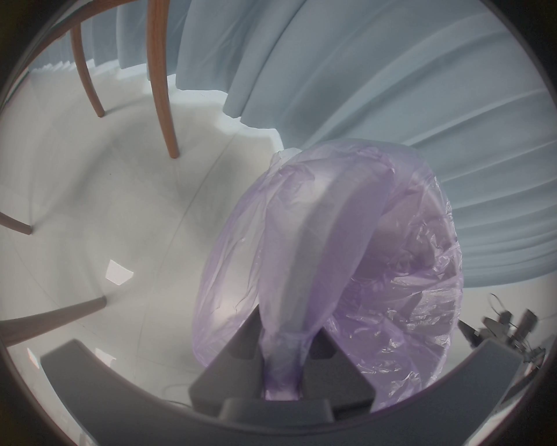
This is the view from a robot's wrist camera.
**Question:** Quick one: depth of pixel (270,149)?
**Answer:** 19.4in.

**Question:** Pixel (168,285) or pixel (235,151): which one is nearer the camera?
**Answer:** Pixel (168,285).

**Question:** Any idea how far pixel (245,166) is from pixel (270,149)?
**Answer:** 4.8in.

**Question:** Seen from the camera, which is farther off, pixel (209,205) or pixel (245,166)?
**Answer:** Pixel (245,166).

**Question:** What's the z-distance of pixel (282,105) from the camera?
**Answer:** 14.7in.

